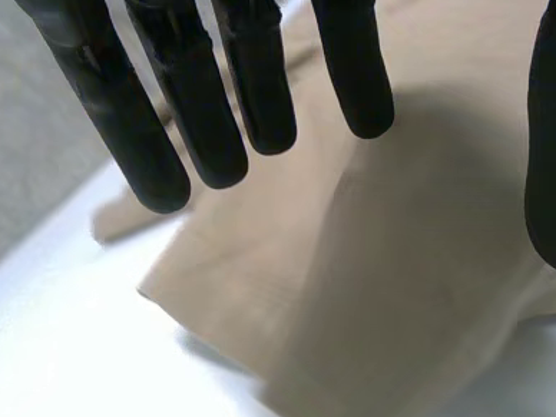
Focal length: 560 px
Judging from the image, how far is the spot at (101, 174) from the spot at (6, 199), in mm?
106 mm.
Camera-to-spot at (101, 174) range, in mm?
697 mm.
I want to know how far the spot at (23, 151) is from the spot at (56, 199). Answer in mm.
65 mm.
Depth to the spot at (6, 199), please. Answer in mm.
675 mm.
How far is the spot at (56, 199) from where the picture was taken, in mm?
699 mm.
